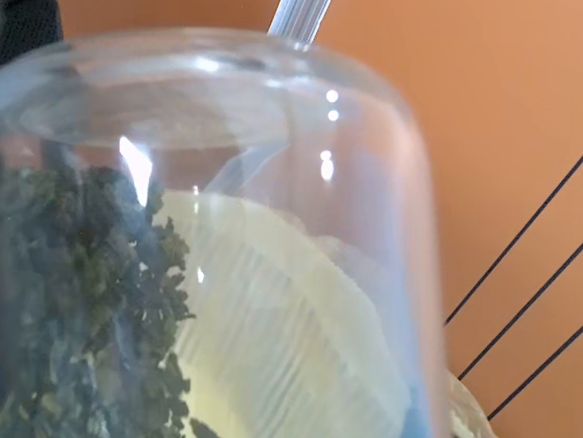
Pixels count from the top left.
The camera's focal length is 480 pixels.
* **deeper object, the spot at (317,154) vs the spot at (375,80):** the spot at (375,80)
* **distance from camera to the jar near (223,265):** 0.072 m
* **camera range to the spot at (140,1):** 0.502 m
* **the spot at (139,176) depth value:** 0.068 m
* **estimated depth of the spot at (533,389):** 0.483 m
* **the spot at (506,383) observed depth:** 0.498 m
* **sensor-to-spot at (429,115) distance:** 0.533 m
